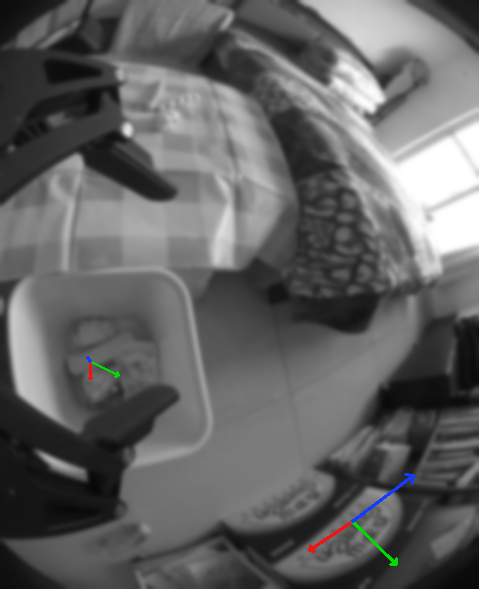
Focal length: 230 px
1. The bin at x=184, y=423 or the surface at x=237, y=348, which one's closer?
The bin at x=184, y=423 is nearer the lens.
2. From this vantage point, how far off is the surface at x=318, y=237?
Estimated at 0.440 metres.
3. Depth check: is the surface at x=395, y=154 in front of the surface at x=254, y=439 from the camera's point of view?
No.
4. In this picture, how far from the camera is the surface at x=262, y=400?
About 0.575 metres.
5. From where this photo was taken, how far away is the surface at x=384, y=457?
I'd estimate 0.463 metres.
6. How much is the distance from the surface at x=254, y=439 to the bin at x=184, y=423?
I'd say 0.379 metres.
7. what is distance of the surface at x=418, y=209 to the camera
About 1.073 metres.
